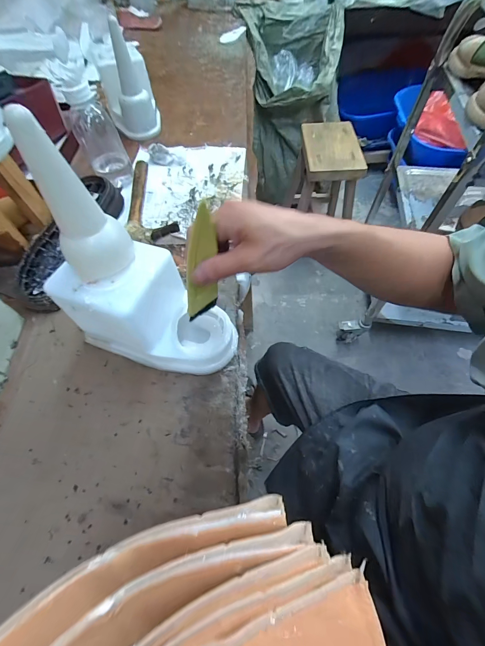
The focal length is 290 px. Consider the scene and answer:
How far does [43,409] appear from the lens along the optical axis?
353mm

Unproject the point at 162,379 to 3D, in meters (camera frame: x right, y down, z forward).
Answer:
(-0.102, 0.072, 0.367)

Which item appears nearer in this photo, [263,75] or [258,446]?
[258,446]

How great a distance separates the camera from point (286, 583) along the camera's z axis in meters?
0.138

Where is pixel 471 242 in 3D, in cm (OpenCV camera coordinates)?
(23.7, -8.4, 29.7)

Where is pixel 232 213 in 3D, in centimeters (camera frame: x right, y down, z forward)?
(-0.8, -9.1, 23.9)

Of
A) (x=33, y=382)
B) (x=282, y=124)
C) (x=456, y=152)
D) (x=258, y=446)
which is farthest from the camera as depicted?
(x=282, y=124)

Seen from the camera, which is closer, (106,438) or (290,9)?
(106,438)

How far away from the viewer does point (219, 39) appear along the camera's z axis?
976 mm

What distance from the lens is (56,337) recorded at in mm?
404

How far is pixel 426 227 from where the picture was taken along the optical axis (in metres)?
0.658

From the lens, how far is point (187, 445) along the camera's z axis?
1.076 ft

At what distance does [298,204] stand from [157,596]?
1.511 meters

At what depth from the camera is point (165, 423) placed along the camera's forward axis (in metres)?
0.342

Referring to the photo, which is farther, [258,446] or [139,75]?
[258,446]

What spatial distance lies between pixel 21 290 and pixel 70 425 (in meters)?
0.219

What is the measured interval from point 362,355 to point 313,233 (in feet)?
3.241

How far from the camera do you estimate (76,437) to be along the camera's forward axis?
33.4 centimetres

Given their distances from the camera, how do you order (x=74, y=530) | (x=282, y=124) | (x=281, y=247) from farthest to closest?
(x=282, y=124) → (x=74, y=530) → (x=281, y=247)

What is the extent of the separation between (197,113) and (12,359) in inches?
26.57

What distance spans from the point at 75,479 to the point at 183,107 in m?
0.826

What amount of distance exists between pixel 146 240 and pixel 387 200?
150.3 cm

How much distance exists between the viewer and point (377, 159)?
1.622m
